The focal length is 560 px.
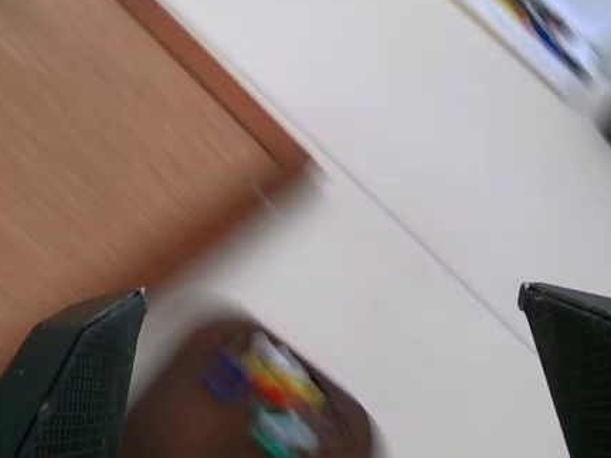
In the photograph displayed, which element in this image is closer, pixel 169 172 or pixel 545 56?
pixel 169 172

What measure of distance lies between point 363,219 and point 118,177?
126 mm

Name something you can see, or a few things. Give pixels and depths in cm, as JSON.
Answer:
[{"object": "pushpins", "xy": [265, 438], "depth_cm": 18.2}]

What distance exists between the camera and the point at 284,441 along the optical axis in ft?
0.603

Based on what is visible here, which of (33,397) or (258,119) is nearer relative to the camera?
(33,397)

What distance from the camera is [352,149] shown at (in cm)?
30.7

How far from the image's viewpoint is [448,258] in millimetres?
302

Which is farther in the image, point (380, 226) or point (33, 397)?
point (380, 226)

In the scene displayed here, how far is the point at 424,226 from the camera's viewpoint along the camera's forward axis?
0.306 metres

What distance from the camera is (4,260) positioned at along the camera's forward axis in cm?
16.7

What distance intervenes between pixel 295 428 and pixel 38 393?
0.451 ft

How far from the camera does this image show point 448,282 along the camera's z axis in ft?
0.952

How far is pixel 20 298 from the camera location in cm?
16.3

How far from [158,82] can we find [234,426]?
14.8 cm

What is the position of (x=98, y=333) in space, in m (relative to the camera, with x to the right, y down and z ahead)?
(-0.029, 0.015, 0.077)

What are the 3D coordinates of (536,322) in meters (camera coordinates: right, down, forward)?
(0.041, 0.017, 0.100)

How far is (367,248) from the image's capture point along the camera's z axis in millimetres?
271
